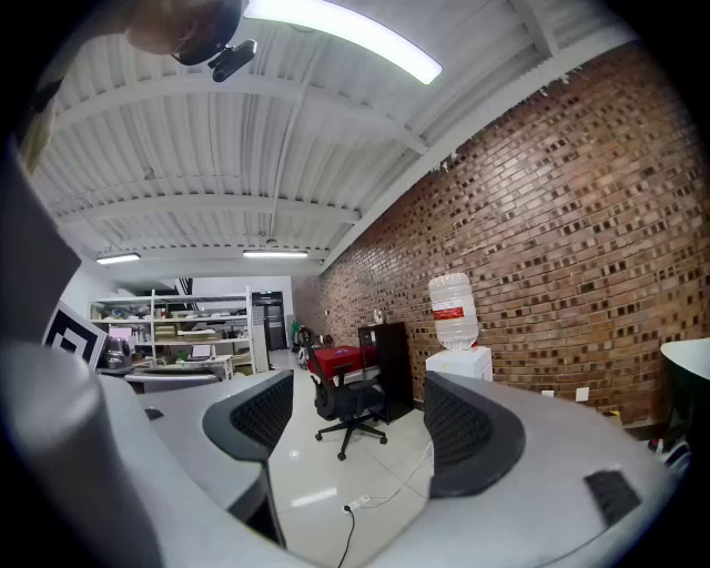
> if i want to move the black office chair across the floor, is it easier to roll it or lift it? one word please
roll
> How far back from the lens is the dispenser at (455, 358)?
0.78m.
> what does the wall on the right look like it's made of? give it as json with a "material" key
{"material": "brick"}
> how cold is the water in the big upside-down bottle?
i can't tell the water's temperature from a photo.
